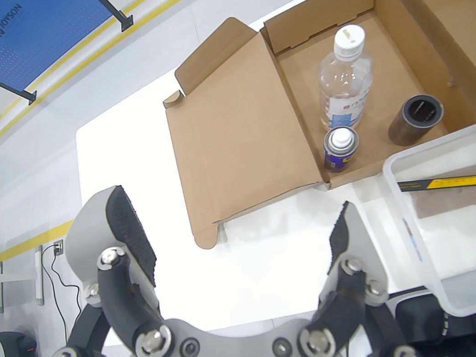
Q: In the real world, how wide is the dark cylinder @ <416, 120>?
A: 2.0 inches
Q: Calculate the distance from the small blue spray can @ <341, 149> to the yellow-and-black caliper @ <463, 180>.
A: 8.1 inches
